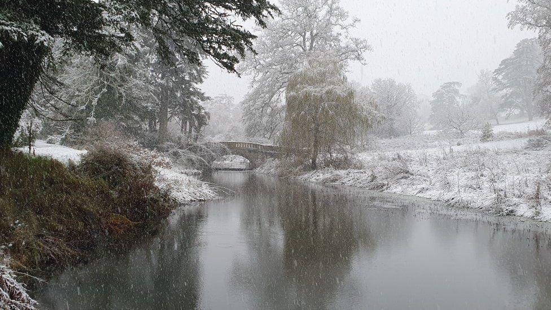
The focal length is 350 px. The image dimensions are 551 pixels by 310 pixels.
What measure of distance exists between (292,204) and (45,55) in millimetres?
8669

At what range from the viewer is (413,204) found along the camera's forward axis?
12.1 meters

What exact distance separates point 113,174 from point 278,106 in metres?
23.6

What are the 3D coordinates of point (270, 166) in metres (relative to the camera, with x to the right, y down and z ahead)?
(-0.48, 1.07, 31.45)

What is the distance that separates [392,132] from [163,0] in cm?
4423

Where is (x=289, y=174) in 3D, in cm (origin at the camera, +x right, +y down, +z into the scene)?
(98, 140, 2466)

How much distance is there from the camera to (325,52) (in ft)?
80.9

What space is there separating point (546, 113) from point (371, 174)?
48.9 feet

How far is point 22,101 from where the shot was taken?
723cm

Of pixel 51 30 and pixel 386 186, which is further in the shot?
pixel 386 186

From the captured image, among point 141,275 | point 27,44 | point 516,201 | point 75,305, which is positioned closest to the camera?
point 75,305

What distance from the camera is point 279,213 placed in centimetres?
1112

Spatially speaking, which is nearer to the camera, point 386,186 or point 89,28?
point 89,28

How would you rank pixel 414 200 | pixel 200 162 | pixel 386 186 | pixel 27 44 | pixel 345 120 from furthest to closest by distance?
pixel 200 162 > pixel 345 120 > pixel 386 186 > pixel 414 200 > pixel 27 44

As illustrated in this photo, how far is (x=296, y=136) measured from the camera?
74.3ft

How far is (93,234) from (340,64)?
795 inches

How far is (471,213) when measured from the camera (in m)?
10.3

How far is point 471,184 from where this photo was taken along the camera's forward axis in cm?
1249

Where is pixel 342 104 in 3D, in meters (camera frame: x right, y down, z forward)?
(4.20, -3.15, 21.92)

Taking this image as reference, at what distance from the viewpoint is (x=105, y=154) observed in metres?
9.41

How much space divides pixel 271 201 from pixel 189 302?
9.25 metres

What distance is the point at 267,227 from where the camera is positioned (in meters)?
9.20

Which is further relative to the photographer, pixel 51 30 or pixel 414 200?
pixel 414 200
